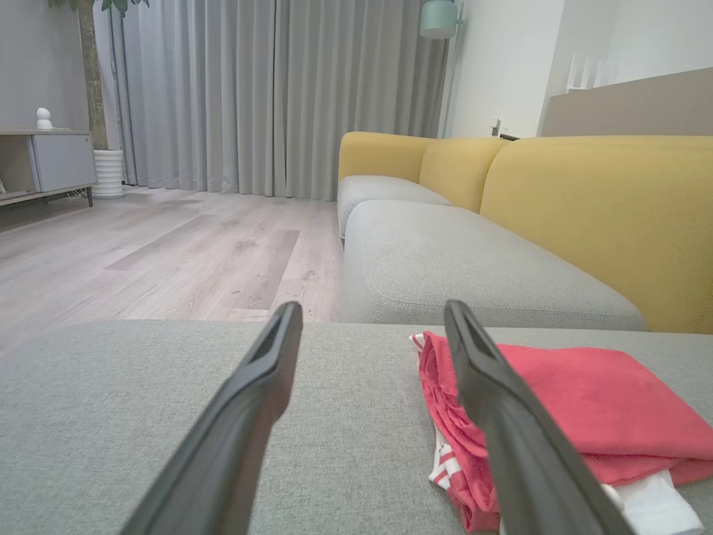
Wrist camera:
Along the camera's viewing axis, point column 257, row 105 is 11.1 ft out.
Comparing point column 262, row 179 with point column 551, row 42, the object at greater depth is point column 262, row 179.
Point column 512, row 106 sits 6.7 ft from the camera.
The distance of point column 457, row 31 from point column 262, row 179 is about 7.1 ft.
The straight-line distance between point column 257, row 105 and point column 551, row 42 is 8.3 ft.
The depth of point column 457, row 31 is 10.2 ft.
